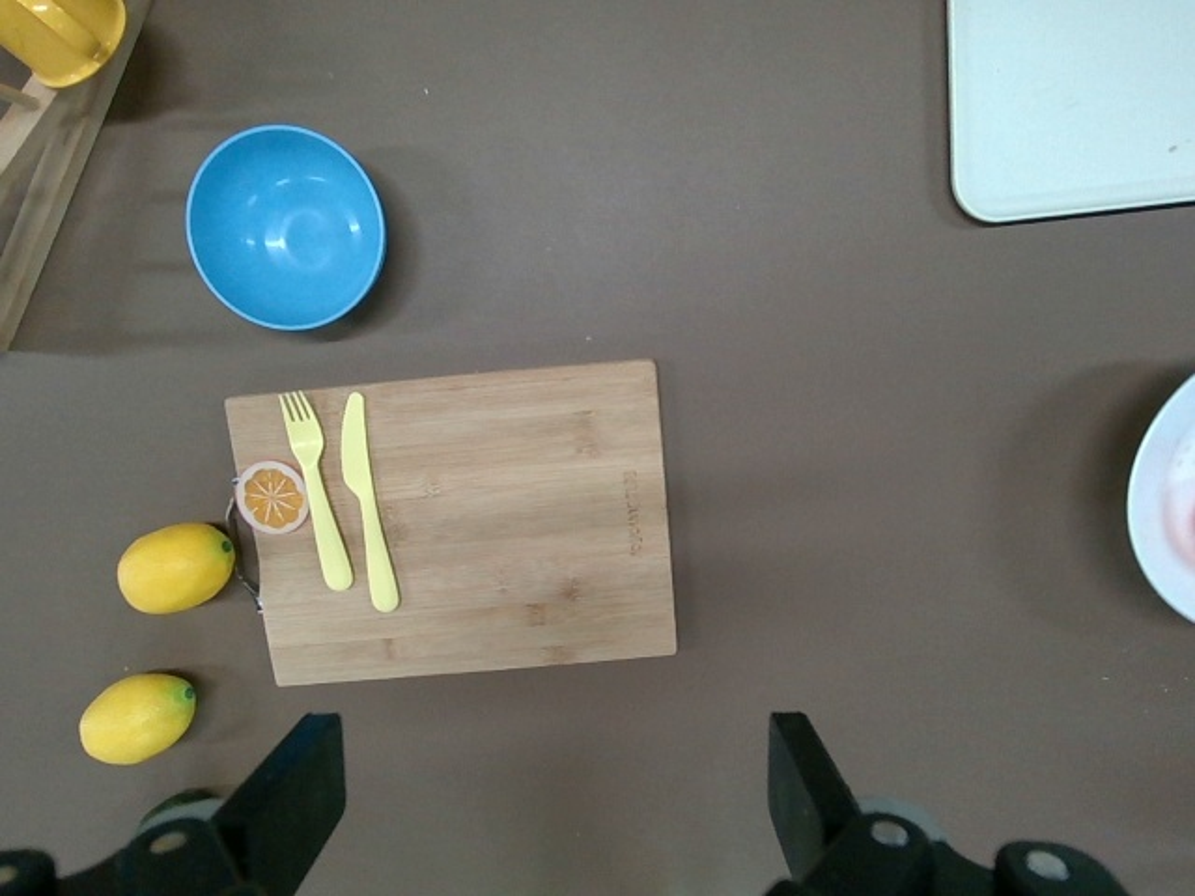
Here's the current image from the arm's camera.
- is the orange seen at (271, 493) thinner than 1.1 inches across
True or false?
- False.
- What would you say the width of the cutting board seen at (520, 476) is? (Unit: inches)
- 12.7 inches.
